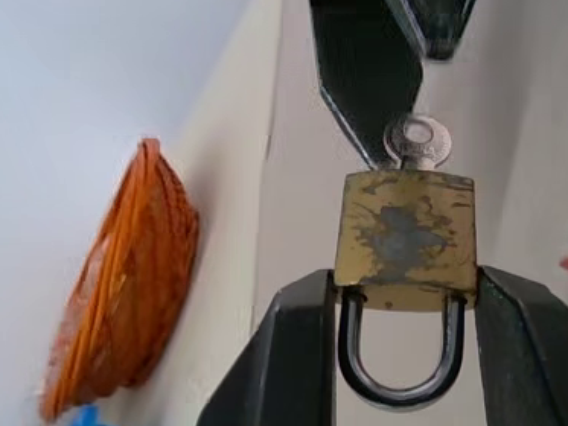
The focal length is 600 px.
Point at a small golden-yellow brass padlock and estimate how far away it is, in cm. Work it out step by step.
Location: (405, 248)
Endpoints: (405, 171), (405, 311)
Span in the image = 311 - 171 = 140 px
Actual span ≈ 2.4 cm
Distance from the camera = focal length · actual span / span in the image = 600 · 2.4 / 140 = 10.3 cm
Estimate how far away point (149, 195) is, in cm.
46.7
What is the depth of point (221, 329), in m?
0.375
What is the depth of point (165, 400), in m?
0.437
